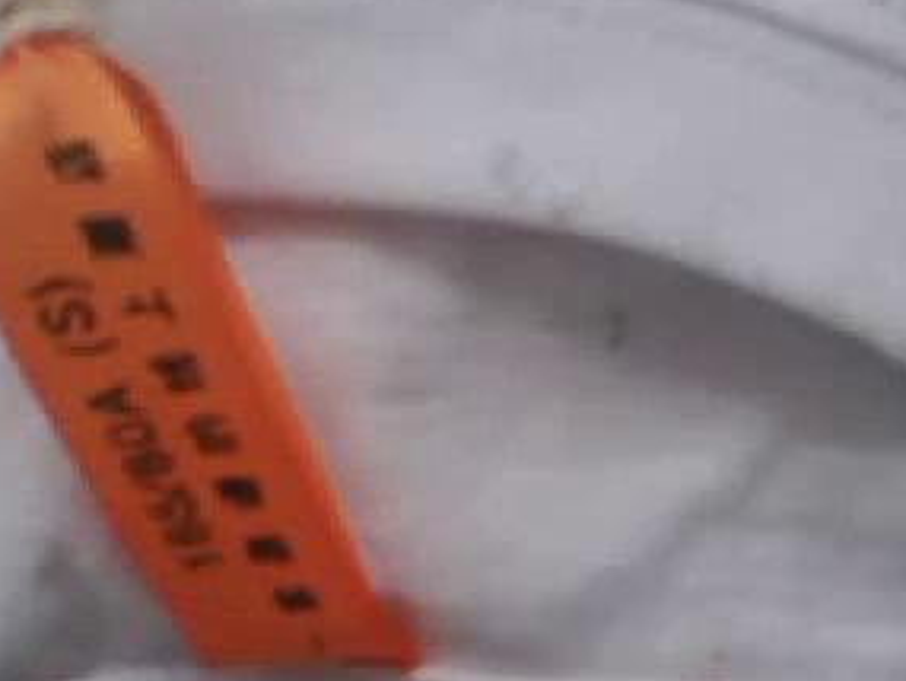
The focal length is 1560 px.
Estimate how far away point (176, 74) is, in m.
0.099
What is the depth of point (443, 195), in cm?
10.1
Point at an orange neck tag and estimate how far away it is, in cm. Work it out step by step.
Pixel: (176, 408)
Endpoints: (0, 54), (295, 664)
Size in pixels = √((295 - 0)² + (664 - 54)²) = 678 px
True size ≈ 4.4 cm
Distance from the camera = focal length · true size / size in pixels = 1560 · 4.4 / 678 = 10.1 cm
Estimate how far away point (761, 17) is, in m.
0.101
